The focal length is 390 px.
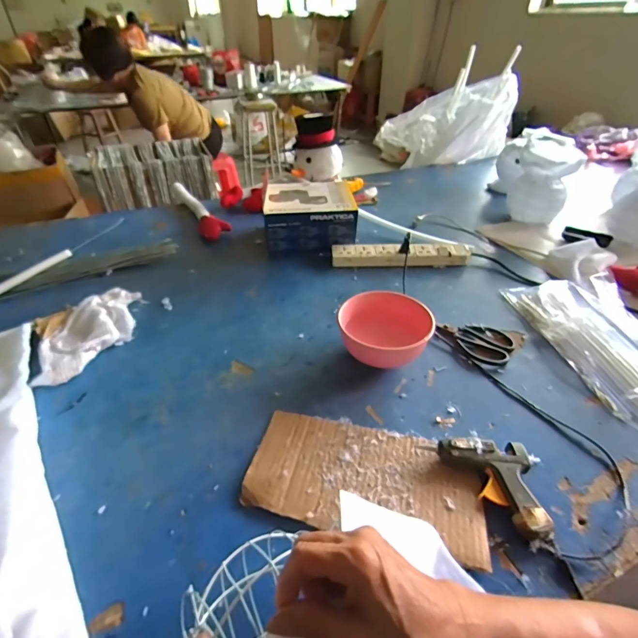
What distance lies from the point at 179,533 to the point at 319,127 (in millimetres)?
1121

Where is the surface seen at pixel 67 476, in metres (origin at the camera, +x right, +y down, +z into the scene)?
(-0.313, 0.196, 0.479)

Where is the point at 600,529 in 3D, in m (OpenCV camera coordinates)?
(0.314, 0.234, 0.429)

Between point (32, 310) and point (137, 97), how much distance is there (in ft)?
5.30

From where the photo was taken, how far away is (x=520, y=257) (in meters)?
0.92

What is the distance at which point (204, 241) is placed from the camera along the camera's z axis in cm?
95.5

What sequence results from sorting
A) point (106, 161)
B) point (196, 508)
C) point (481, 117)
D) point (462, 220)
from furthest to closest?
point (106, 161)
point (481, 117)
point (462, 220)
point (196, 508)

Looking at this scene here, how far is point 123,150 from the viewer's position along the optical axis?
1.74 metres

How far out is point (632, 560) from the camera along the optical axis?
0.40 metres

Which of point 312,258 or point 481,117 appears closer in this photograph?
point 312,258

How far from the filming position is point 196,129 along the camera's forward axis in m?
2.13

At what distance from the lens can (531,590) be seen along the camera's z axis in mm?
384

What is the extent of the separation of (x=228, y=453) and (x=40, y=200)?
2.32 meters

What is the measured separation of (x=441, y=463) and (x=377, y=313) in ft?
0.83

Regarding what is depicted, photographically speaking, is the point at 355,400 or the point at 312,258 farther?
the point at 312,258

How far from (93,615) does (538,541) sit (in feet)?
1.48

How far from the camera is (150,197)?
159.4cm

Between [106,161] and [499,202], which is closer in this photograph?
[499,202]

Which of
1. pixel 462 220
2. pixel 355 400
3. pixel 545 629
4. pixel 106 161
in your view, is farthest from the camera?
pixel 106 161

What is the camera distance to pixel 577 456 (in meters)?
0.50

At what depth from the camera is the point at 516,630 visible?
243 millimetres

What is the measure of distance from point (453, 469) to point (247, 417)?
0.926ft

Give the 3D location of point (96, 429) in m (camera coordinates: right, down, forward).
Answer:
(-0.312, 0.155, 0.541)
